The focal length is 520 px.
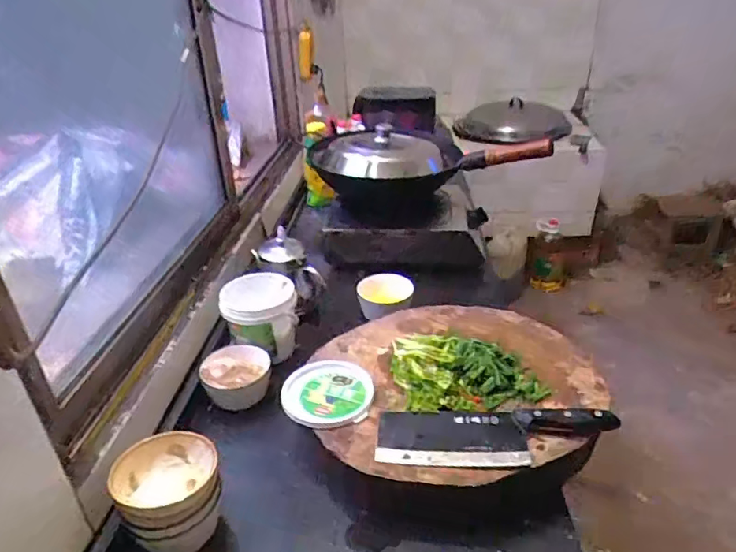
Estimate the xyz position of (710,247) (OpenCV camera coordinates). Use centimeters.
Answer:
(152.4, -12.8, 230.6)

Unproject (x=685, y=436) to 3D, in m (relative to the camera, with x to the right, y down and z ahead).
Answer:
(0.968, 0.488, 1.576)

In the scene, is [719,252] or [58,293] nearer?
[58,293]

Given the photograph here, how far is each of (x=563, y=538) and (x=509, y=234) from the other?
1.797 metres

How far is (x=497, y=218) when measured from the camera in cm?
233.3

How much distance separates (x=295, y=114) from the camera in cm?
157.3

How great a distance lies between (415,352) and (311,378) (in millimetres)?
154

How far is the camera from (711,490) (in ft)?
4.749

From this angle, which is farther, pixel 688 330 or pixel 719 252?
pixel 719 252

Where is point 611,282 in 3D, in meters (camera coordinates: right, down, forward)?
(1.097, 0.030, 2.329)

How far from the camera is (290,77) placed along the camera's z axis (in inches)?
57.62

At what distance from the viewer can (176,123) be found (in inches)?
41.80

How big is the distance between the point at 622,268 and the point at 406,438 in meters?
2.052

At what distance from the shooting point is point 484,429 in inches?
25.54

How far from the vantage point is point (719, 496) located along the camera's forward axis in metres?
1.431

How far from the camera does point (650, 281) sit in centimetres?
231.1

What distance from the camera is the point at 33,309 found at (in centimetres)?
92.5

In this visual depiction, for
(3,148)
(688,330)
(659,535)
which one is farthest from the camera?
(688,330)

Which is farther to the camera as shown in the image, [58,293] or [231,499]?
[58,293]

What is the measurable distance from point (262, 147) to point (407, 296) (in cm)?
93.8

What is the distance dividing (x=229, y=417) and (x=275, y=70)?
3.287 ft

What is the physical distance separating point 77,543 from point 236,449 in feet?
0.752

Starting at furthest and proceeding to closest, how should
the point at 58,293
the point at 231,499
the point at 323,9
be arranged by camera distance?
the point at 323,9 > the point at 58,293 > the point at 231,499
